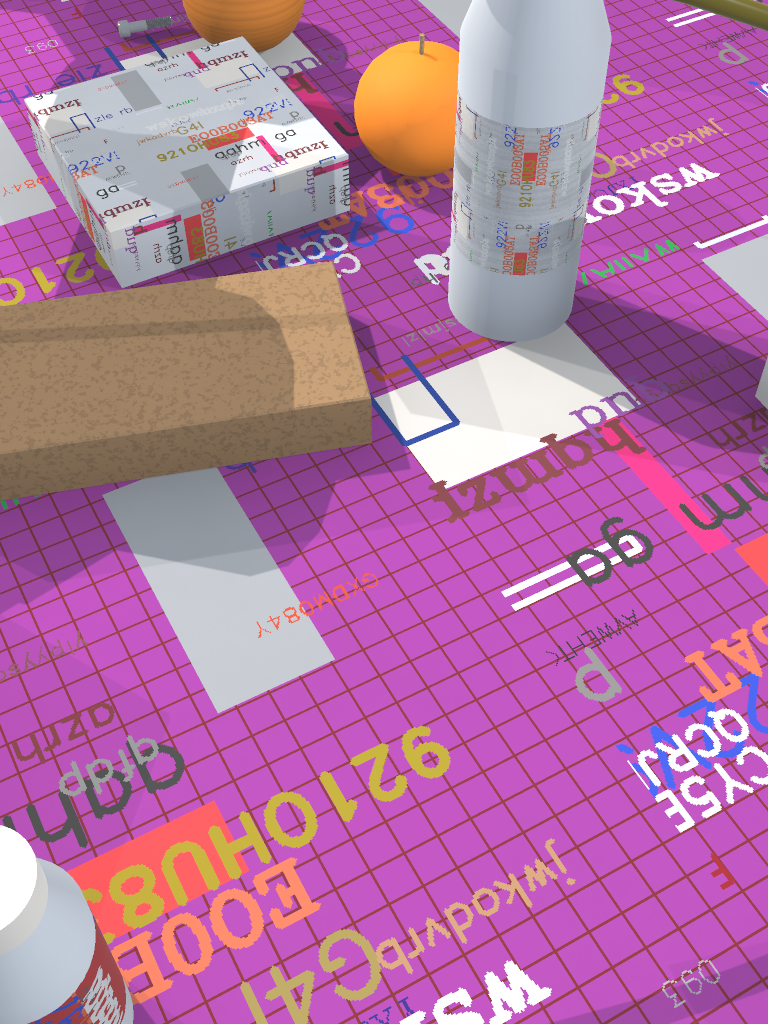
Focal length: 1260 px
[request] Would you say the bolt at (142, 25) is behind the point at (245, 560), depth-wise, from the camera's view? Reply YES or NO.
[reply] YES.
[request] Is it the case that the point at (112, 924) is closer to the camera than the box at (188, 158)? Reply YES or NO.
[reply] YES.
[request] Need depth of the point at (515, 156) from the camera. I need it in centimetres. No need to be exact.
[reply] 51
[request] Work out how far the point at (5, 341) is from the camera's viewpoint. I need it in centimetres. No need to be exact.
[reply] 55
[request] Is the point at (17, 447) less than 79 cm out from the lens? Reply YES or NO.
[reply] YES.
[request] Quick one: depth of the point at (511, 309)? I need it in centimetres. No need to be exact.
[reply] 57
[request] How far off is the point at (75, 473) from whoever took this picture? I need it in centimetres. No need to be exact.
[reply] 53
